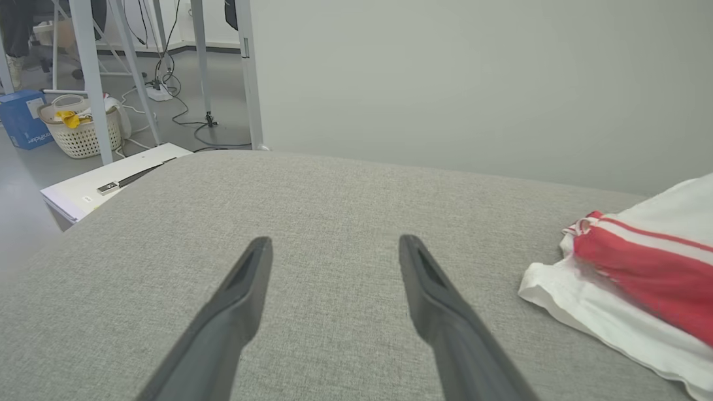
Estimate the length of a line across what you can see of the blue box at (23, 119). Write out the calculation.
Physical size ≈ 19.2 cm
Edge pixels: (16, 92), (32, 147)
Size in pixels = √((32 - 16)² + (147 - 92)²) = 57 px
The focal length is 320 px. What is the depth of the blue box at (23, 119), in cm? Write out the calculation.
Depth = focal length × physical size / size in pixels = 320 × 19.2 / 57 = 107.8 cm
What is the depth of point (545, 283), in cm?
19.9
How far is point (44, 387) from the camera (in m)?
0.165
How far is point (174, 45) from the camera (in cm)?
240.6
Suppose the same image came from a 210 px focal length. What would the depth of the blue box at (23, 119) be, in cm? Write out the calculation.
Depth = focal length × physical size / size in pixels = 210 × 19.2 / 57 = 70.7 cm
